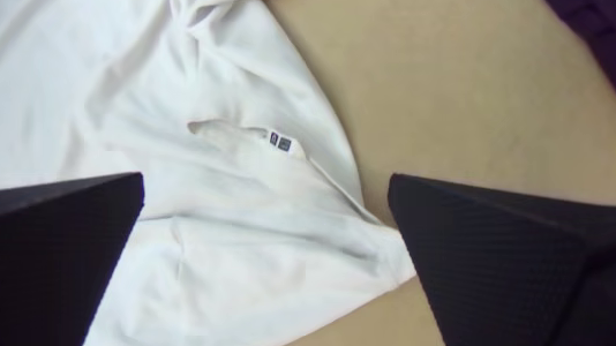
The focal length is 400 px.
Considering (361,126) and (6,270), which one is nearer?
(6,270)

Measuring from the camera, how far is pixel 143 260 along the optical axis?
0.30m

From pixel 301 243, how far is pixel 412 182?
0.19 metres

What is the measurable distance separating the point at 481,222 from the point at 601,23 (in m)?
0.30

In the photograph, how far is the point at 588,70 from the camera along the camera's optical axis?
0.28 metres

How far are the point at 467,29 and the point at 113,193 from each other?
29.9 cm

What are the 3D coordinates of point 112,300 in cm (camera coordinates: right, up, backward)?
(-16.2, -11.9, -30.2)

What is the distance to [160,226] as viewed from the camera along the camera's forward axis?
304 mm

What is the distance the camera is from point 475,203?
0.07 meters

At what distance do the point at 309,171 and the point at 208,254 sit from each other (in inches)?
4.00

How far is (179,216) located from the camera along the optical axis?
0.30 metres

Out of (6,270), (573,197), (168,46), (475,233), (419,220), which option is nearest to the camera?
(6,270)

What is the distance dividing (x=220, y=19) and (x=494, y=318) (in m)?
0.32

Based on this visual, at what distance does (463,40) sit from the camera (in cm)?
29.3

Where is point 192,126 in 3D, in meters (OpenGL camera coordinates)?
(-0.093, 0.036, -0.308)

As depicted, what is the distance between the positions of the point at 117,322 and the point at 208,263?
106mm

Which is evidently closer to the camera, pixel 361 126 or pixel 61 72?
pixel 361 126

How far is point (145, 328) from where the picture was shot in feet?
0.97

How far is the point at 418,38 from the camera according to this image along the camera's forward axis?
29.8 cm

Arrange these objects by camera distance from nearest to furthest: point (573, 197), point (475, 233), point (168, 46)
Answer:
point (475, 233) < point (573, 197) < point (168, 46)

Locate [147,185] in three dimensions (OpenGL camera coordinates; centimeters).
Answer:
(-13.1, -1.4, -30.8)

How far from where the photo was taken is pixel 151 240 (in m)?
0.30
